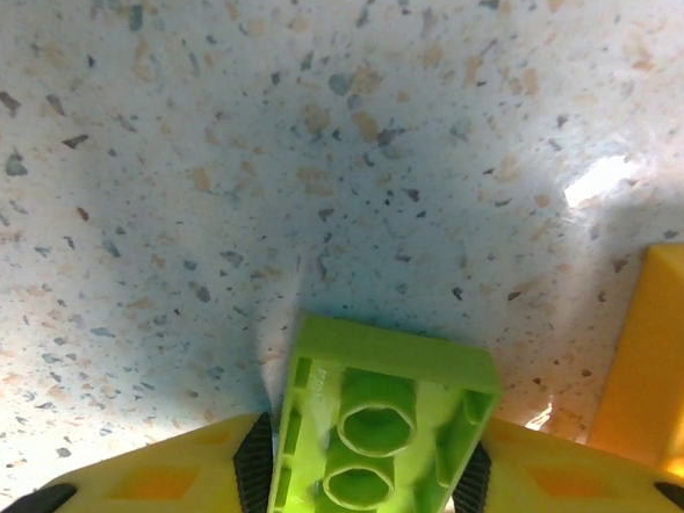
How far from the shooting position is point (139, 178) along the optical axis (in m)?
0.071

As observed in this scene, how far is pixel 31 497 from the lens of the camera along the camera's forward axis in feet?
0.198

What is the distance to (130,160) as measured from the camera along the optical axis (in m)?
0.069

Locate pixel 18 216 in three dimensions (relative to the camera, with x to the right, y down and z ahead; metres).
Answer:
(-0.054, -0.007, 0.076)

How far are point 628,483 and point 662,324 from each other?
23 millimetres

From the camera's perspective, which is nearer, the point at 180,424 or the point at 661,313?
the point at 661,313

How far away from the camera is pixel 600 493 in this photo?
0.061m

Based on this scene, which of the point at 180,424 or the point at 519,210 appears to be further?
the point at 180,424

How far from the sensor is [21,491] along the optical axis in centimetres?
11.6

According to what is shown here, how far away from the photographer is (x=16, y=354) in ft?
0.301

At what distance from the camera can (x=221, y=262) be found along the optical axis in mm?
76

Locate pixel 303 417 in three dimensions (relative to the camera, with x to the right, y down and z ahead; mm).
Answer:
(-7, 29, 82)

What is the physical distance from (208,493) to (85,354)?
4.6cm

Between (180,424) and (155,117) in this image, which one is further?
(180,424)

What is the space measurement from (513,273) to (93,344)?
0.258ft

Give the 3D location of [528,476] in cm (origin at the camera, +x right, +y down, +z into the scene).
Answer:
(2.7, 3.2, 6.4)

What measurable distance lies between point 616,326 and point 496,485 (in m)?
0.033

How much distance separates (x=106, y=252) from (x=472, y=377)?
0.063m

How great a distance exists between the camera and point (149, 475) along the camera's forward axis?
69mm

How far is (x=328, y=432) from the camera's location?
8.4 centimetres
